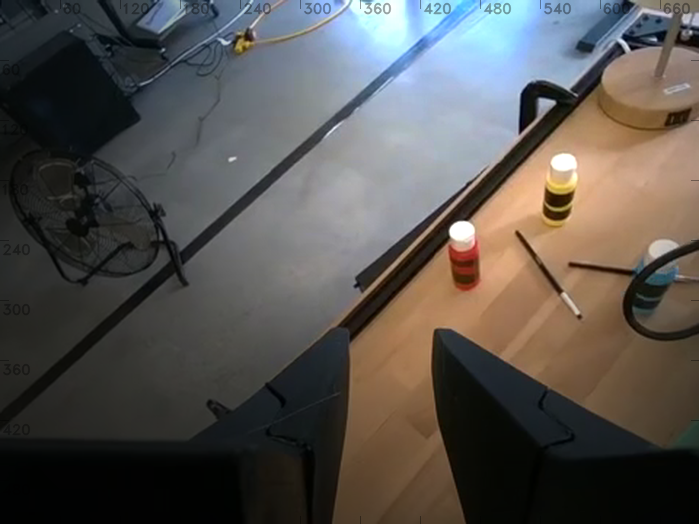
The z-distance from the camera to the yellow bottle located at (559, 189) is 0.55 metres.
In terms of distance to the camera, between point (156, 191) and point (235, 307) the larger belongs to point (156, 191).
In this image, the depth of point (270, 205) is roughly 1.96 metres.
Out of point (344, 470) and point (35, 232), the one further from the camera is point (35, 232).
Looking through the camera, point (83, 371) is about 1.71 metres away.
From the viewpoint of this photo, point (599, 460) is 0.05 metres away.
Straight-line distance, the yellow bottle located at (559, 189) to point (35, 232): 1.87 metres.
